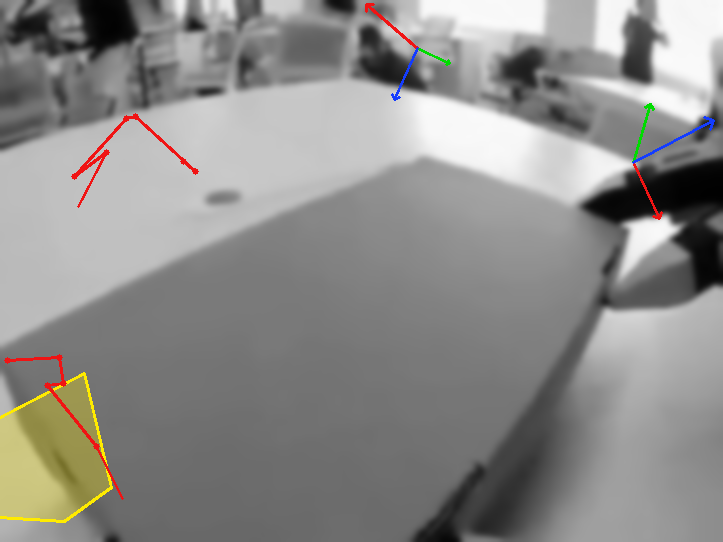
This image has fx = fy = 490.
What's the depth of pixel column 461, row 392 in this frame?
~14.5 cm
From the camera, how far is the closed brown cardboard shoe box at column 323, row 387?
~14.1 cm
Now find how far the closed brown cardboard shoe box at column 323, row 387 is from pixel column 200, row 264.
~8.4 cm
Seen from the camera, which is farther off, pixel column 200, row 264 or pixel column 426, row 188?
Pixel column 426, row 188
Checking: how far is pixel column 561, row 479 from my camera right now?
~22.2 cm
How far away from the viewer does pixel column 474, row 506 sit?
~12.9 cm
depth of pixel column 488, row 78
~440.5 cm
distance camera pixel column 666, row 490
~21.4 cm
